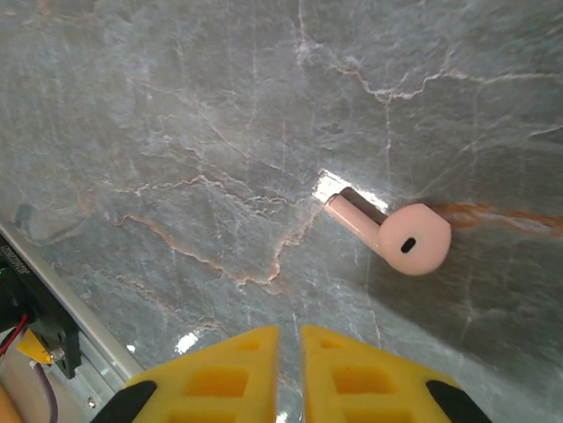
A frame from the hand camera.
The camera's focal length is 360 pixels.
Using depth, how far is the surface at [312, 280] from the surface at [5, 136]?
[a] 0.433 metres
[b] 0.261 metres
b
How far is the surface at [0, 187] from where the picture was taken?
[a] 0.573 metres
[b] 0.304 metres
b
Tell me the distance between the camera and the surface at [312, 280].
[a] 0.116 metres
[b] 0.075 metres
a
